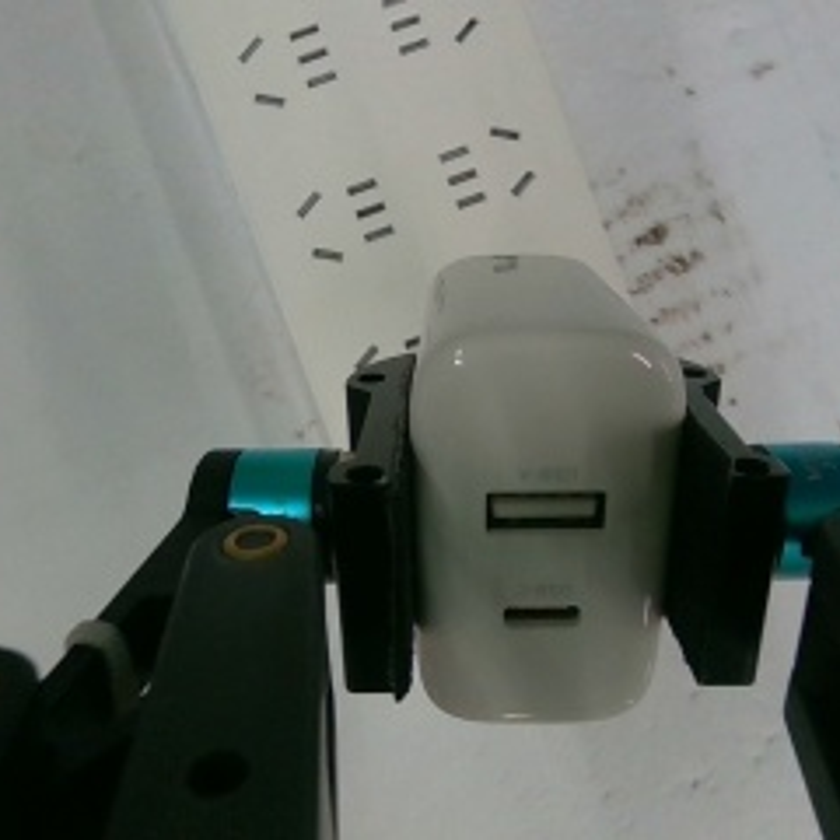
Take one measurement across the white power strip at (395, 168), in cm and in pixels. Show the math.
True span ≈ 8.4 cm
Edge pixels: (252, 223), (559, 107)
Apparent span = sqrt((559 - 252)^2 + (223 - 107)^2) = 328 px
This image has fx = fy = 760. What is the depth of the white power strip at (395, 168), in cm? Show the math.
Depth = focal length * true span / apparent span = 760 * 8.4 / 328 = 19.5 cm
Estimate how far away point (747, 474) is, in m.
0.08
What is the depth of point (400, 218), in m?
0.20
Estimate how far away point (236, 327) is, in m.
0.22
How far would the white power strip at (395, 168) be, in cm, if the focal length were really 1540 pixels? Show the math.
Depth = focal length * true span / apparent span = 1540 * 8.4 / 328 = 39.4 cm
